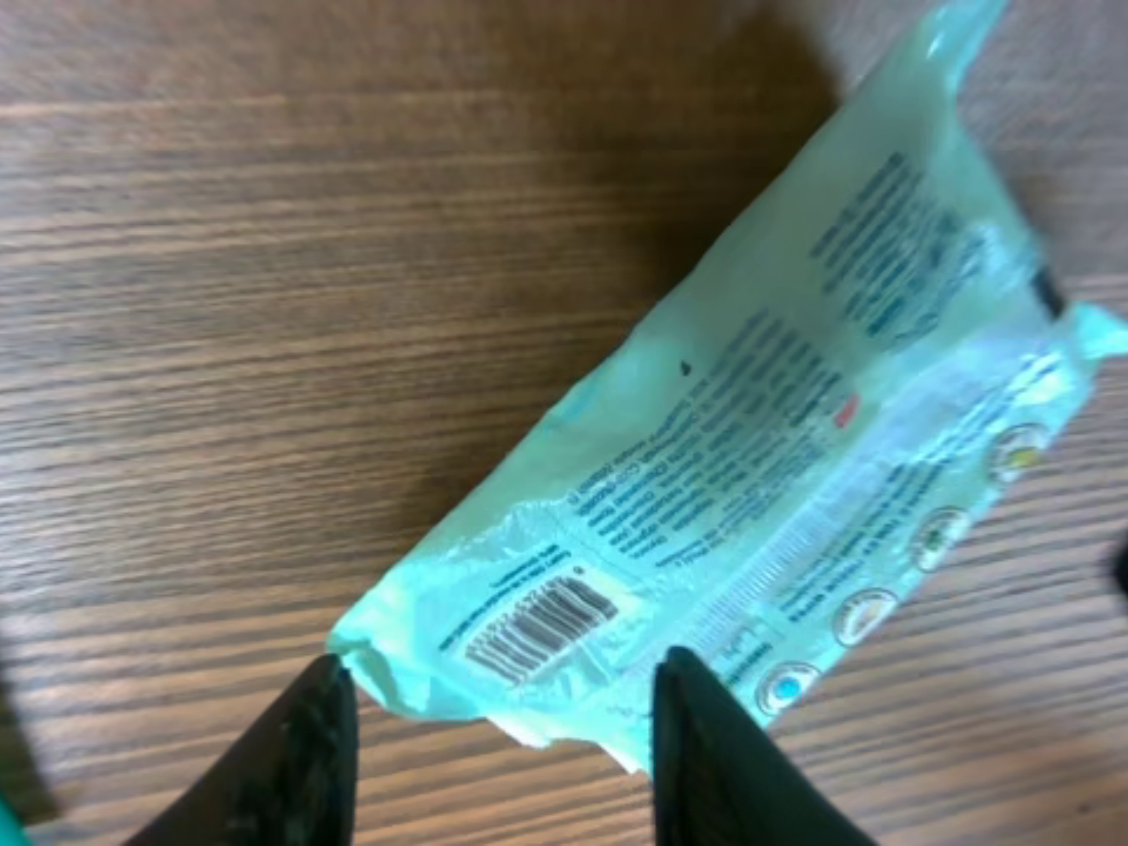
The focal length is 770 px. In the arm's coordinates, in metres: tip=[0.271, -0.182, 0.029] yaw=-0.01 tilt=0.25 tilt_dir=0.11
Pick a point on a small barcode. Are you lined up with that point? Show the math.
Small barcode: at (565, 609)
Where the gripper would land: (459, 572)
Error right in the image ≈ 0.017 m
Error up in the image ≈ -0.007 m
Image right, in the arm's axes = (cos(yaw), sin(yaw)) = (cos(-0.01), sin(-0.01)) = (1.000, -0.010)
Image up, in the arm's axes = (-sin(yaw), cos(yaw)) = (0.010, 1.000)
Move = error right * image right + error up * image up = 0.017 * (1.000, -0.010) + (-0.007) * (0.010, 1.000) = (0.017, -0.007) m
Goal = tip + move = (0.271, -0.182) + (0.017, -0.007) = (0.288, -0.189) m
Length of the move = sqrt(0.017^2 + (-0.007)^2) = 0.018 m
Lined up (within 0.02 m)? 0.018 < 0.02, so yes
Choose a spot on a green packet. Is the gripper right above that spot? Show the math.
Green packet: at (889, 356)
Where the gripper would land: (459, 572)
Error right in the image ≈ 0.065 m
Error up in the image ≈ 0.034 m
Image right, in the arm's axes = (cos(yaw), sin(yaw)) = (cos(-0.01), sin(-0.01)) = (1.000, -0.010)
Image up, in the arm's axes = (-sin(yaw), cos(yaw)) = (0.010, 1.000)
Move = error right * image right + error up * image up = 0.065 * (1.000, -0.010) + 0.034 * (0.010, 1.000) = (0.065, 0.033) m
Goal = tip + move = (0.271, -0.182) + (0.065, 0.033) = (0.336, -0.149) m
Length of the move = sqrt(0.065^2 + 0.033^2) = 0.073 m
Lined up (within 0.02 m)? 0.073 >= 0.02, so no
